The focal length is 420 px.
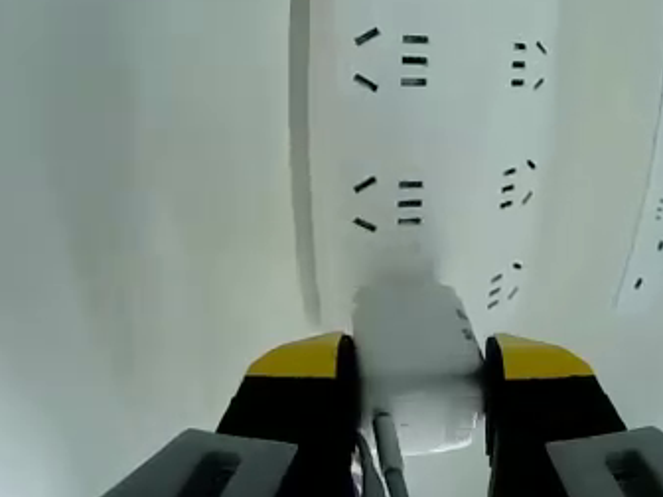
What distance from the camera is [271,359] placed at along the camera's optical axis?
9.9cm

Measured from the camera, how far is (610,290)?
9.92 inches

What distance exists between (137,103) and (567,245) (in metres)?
0.223

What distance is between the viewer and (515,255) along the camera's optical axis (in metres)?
0.161

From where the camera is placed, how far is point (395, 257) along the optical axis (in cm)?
14.2

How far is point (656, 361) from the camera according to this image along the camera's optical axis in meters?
0.364

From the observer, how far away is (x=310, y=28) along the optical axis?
12.0 centimetres

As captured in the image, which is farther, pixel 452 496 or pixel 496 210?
pixel 452 496

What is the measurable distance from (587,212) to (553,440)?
0.598ft

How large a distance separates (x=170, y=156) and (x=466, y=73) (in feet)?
0.339

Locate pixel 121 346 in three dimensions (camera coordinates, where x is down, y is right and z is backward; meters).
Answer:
(0.046, -0.093, -0.164)

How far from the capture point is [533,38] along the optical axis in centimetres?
11.8

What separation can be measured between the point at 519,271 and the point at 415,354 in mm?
89

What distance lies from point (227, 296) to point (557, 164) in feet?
0.544

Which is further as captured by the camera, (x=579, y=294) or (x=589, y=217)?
(x=579, y=294)

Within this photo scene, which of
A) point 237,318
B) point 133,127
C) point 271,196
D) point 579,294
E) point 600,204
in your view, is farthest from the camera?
point 579,294

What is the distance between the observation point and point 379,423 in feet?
0.323

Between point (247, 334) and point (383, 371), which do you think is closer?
point (383, 371)

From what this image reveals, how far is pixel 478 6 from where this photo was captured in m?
0.107

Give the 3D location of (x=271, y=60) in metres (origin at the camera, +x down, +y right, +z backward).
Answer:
(-0.061, -0.022, -0.129)

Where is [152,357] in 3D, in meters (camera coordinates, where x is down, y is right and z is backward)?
(0.051, -0.080, -0.170)

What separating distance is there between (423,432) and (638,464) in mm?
58

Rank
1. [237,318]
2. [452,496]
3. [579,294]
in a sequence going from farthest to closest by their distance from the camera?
[452,496] → [579,294] → [237,318]
